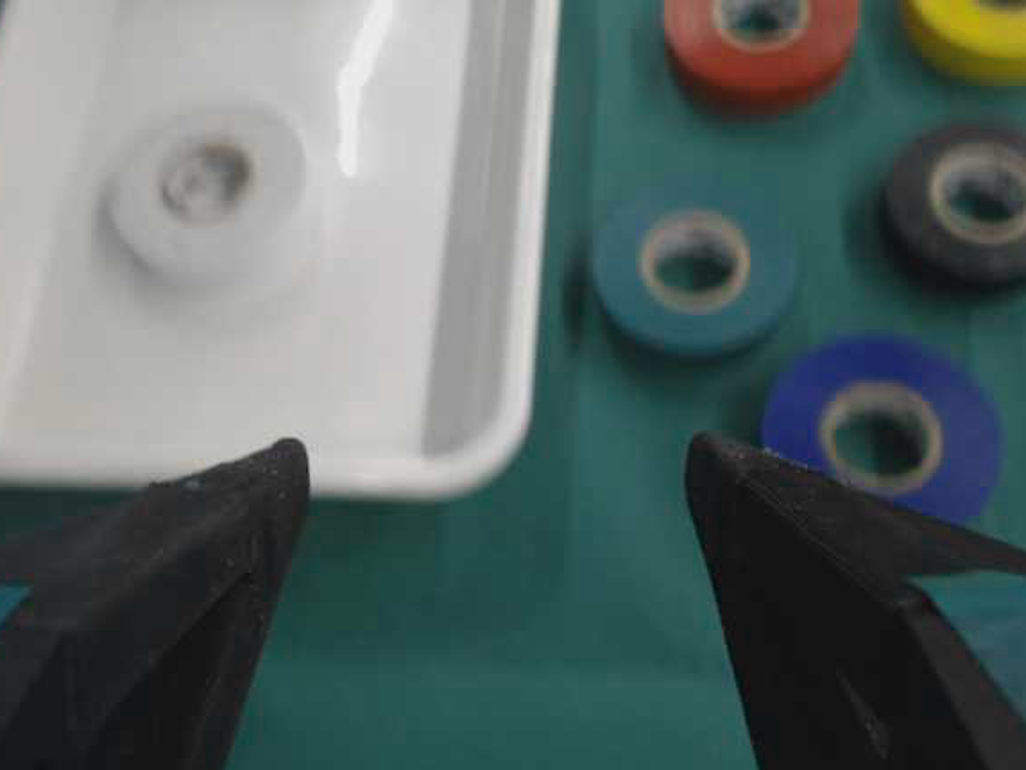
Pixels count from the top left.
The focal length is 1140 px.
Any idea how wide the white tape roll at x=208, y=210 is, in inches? Something like 2.9 inches.
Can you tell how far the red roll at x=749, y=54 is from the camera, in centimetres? That's 42.7 centimetres.
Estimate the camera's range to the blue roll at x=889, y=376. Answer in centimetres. Roughly 36.9 centimetres.
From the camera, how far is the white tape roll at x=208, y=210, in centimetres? Close to 42.4 centimetres.
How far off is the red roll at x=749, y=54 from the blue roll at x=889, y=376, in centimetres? 14.0 centimetres or so.
